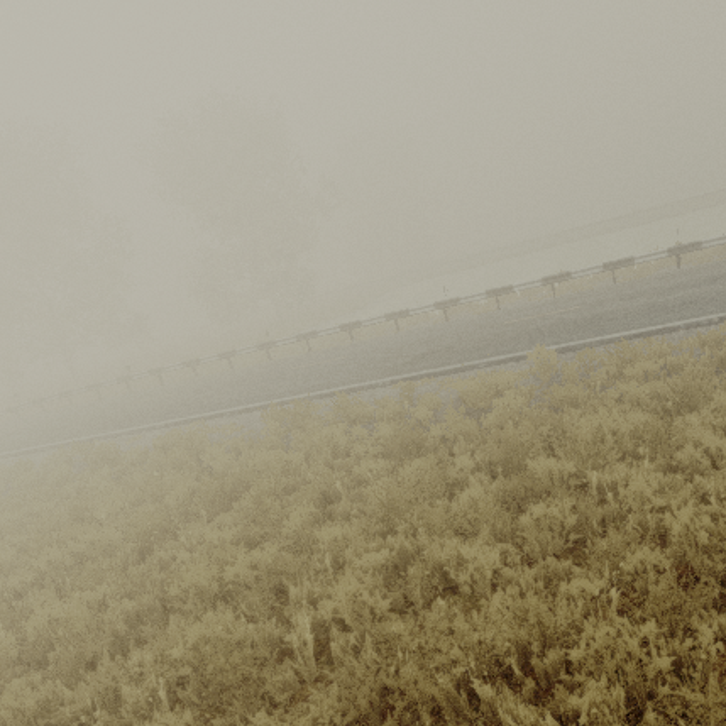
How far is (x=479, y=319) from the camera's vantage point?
1833cm

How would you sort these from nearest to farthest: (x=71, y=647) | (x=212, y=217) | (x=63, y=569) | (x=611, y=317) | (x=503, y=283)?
(x=71, y=647)
(x=63, y=569)
(x=611, y=317)
(x=503, y=283)
(x=212, y=217)

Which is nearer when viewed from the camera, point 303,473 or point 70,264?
point 303,473

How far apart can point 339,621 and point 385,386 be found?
342 inches

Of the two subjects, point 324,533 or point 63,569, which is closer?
point 324,533

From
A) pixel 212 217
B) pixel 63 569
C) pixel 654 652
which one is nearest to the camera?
pixel 654 652

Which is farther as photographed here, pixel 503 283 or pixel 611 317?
pixel 503 283

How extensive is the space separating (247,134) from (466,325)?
1123 inches

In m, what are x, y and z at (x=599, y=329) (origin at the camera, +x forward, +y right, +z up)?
(12.47, 5.59, 0.78)

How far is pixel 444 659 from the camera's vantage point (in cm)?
396

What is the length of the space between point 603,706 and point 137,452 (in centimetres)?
1212

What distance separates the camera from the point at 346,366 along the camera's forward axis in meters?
16.7

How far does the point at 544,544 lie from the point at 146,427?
14327mm

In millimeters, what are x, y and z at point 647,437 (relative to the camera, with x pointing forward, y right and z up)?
(6200, 3397, -894)

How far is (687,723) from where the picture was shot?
3.01 metres

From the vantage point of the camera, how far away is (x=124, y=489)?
38.1 feet

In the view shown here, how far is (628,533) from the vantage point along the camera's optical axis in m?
4.66

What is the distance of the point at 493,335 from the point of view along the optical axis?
48.7 ft

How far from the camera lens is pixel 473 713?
384cm

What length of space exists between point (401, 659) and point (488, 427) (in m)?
5.25

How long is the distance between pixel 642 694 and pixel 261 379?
53.2 feet
